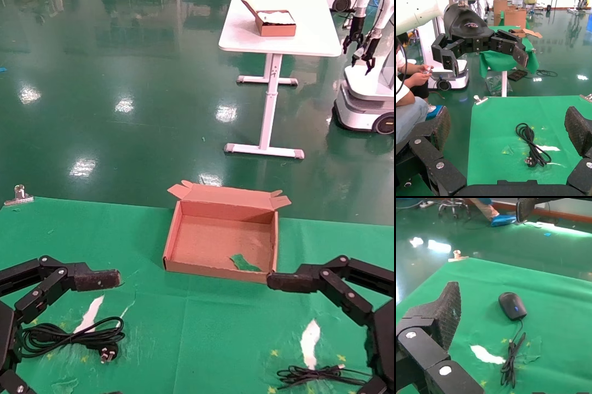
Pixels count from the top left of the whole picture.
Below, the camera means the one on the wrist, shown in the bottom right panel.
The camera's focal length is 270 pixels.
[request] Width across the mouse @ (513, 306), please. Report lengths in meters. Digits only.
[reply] 0.058
